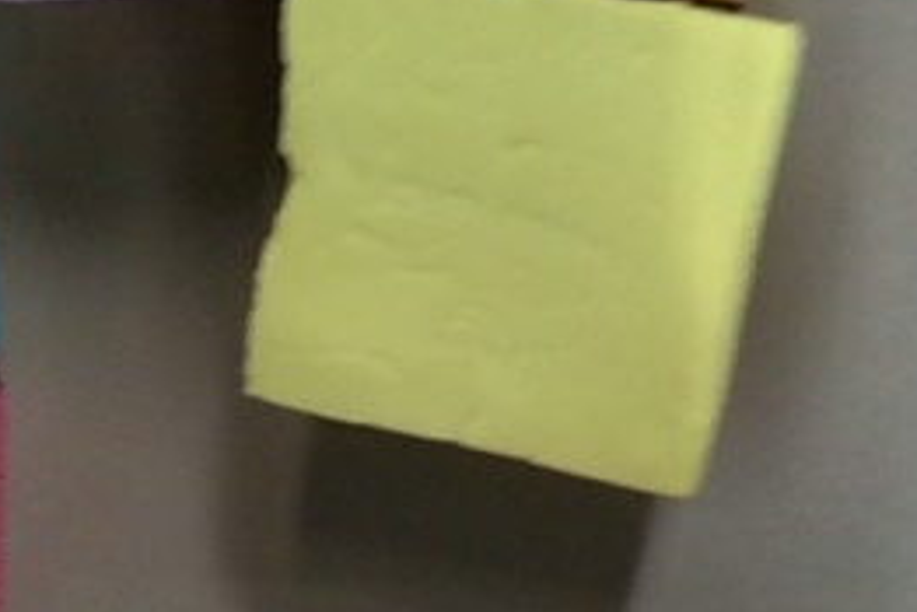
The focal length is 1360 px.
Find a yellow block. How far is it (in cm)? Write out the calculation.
Location: (505, 267)
Opposite edges: (293, 176), (750, 263)
Apparent size = √((750 - 293)² + (263 - 176)²) = 465 px
Physical size ≈ 5.8 cm
Depth = focal length · physical size / apparent size = 1360 · 5.8 / 465 = 17.0 cm
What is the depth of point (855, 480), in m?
0.225
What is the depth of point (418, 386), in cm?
17.8
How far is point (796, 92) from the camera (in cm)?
21.0
